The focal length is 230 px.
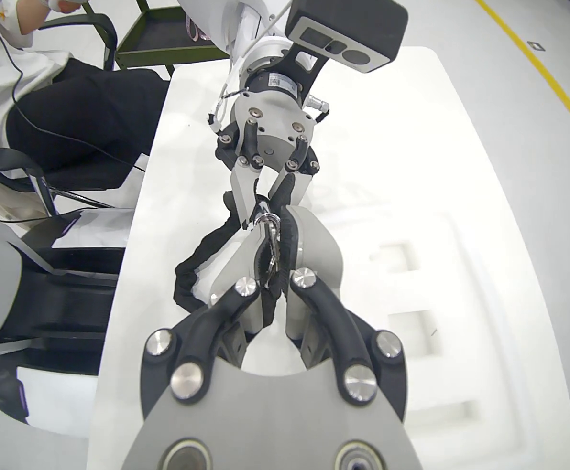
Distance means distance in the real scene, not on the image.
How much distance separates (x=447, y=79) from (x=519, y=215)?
2.934ft

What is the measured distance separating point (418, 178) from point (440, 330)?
226 millimetres

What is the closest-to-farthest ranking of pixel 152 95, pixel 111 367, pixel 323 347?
pixel 323 347
pixel 111 367
pixel 152 95

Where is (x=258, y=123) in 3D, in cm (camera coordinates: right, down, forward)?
(-2.3, -9.3, 18.5)

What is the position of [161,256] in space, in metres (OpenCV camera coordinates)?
(-0.192, 0.033, 0.347)

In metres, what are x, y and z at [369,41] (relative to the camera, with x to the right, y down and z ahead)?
(0.048, -0.111, 0.120)

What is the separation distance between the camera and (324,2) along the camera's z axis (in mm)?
110

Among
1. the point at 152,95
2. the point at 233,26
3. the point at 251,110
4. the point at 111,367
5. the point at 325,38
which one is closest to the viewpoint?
the point at 325,38

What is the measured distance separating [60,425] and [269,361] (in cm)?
60.1

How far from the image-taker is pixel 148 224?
368 millimetres

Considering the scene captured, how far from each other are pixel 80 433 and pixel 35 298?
0.349 meters

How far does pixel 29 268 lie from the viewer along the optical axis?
1.798ft

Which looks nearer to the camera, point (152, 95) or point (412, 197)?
point (412, 197)

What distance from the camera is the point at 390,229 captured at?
300 mm

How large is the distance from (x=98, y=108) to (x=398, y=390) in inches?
26.12

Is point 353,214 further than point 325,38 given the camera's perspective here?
Yes

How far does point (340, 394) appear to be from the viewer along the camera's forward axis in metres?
0.058

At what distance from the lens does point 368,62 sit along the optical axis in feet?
0.450

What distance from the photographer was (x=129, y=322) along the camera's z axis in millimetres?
317

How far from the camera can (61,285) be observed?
589 millimetres

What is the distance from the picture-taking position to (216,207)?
370mm

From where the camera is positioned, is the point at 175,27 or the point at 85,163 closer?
the point at 85,163

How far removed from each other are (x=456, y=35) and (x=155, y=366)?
7.568 feet
